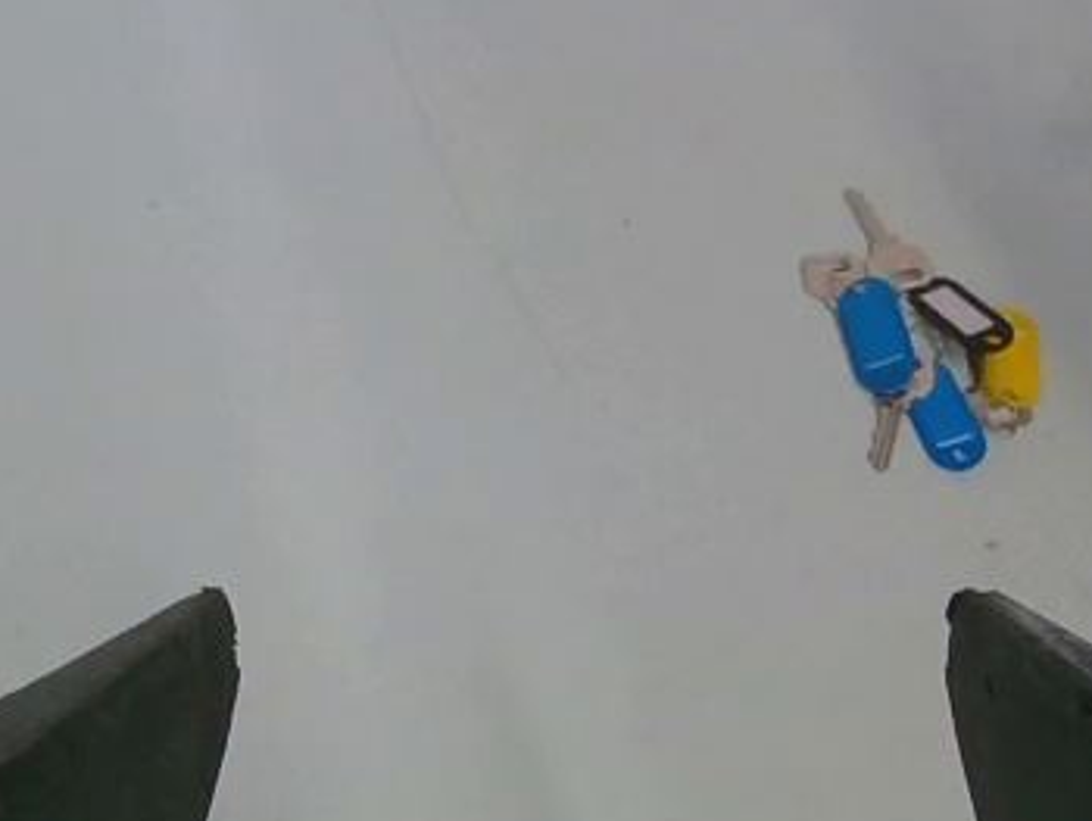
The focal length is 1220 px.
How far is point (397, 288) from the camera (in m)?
0.442
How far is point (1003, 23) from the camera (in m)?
0.568
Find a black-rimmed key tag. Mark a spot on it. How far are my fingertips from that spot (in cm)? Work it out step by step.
Where the fingertips would meet: pixel (585, 622), depth ≈ 14.9 cm
Black-rimmed key tag: pixel (968, 319), depth ≈ 46.4 cm
Ahead = object depth − fingertip depth = 46.4 − 14.9 = 31.5 cm
Right of the fingertips ≈ 14.2 cm
Down from the fingertips ≈ -7.8 cm
Distance = √(ahead² + right² + down²) = √(31.5² + 14.2² + (-7.8)²) = 35.4 cm
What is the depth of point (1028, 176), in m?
0.523
